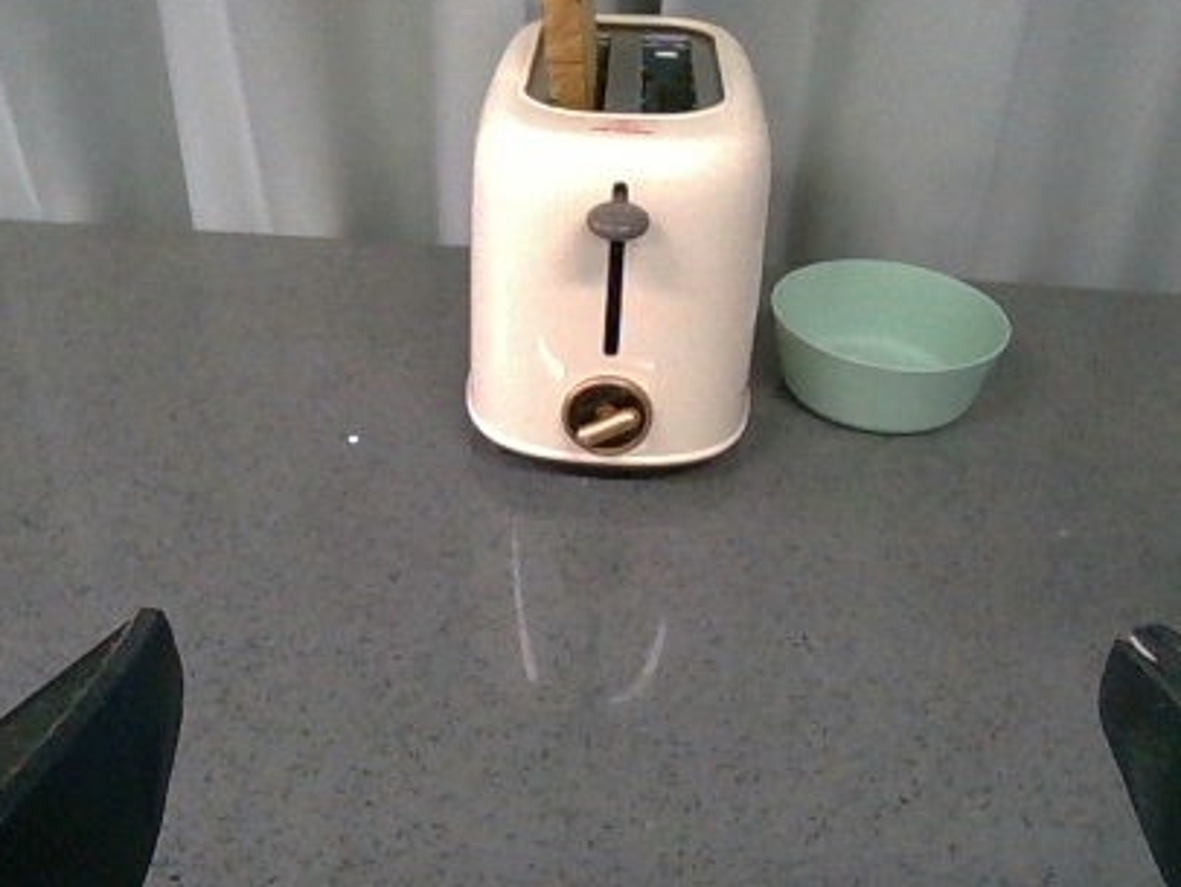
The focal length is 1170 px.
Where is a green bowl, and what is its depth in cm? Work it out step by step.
Location: (900, 327)
Edges: (781, 346), (1005, 346)
Span in the image = 1005 − 781 = 224 px
True span ≈ 11.3 cm
Distance from the camera = focal length × true span / span in the image = 1170 × 11.3 / 224 = 59.0 cm
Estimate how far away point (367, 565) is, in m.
0.49
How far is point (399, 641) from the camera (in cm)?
45.1
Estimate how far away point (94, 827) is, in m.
0.09
